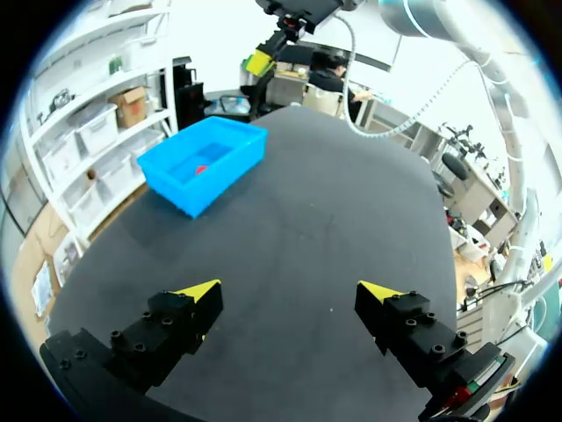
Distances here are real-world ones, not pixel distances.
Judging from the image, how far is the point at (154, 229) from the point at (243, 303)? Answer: about 19 cm
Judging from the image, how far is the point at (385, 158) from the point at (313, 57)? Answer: about 259 cm
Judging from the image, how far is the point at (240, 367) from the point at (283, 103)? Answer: about 309 cm
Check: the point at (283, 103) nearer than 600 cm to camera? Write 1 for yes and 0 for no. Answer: 1
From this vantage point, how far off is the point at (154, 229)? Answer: about 24 cm
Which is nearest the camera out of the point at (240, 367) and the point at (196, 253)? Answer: the point at (240, 367)
